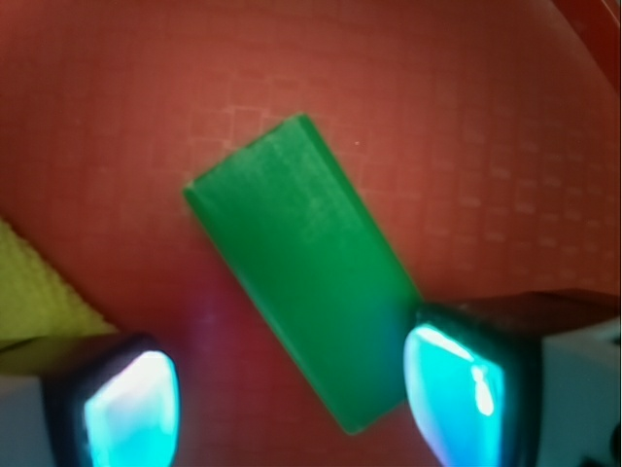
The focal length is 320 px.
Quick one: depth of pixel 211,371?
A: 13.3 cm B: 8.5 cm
B
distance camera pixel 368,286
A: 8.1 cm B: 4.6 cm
A
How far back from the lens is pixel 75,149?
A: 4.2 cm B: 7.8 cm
B
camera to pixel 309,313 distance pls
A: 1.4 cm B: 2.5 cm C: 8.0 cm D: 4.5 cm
C
